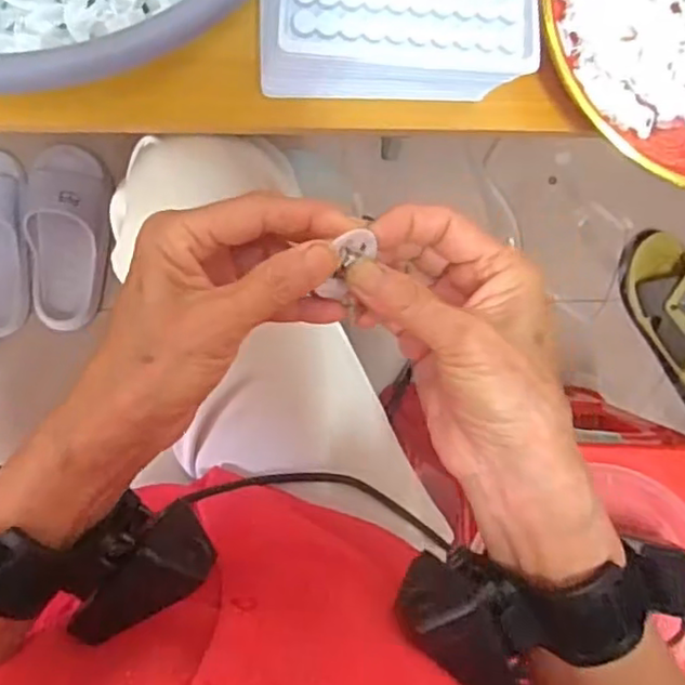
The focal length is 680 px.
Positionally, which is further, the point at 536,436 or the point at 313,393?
the point at 313,393

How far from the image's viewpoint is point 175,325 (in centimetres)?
24.2

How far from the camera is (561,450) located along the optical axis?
10.78 inches

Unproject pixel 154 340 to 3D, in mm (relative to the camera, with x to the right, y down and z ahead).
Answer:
(-68, -2, 240)

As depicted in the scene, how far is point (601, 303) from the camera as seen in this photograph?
96.0 cm

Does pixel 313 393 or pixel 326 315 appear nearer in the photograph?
pixel 326 315

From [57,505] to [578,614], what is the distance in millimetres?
203

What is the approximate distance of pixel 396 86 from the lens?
1.136 ft

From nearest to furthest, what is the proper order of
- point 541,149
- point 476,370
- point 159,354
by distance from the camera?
point 159,354 → point 476,370 → point 541,149

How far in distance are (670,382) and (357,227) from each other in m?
0.815

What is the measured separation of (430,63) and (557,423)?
0.183 meters

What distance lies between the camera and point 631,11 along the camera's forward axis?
0.403m

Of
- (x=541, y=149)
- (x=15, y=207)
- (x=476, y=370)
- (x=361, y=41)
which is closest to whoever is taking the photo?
(x=476, y=370)

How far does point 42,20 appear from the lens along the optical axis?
0.303 meters

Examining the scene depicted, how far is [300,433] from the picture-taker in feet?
1.329

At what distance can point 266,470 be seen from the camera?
1.373 feet

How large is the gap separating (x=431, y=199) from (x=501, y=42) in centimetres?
58.0

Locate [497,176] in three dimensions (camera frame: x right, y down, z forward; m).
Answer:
(0.216, -0.238, 0.959)

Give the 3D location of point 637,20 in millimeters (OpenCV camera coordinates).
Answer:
(179, -197, 405)

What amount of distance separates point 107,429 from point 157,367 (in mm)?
28

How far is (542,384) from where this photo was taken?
270mm

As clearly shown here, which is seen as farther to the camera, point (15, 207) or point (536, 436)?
point (15, 207)

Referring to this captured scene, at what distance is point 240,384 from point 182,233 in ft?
0.532
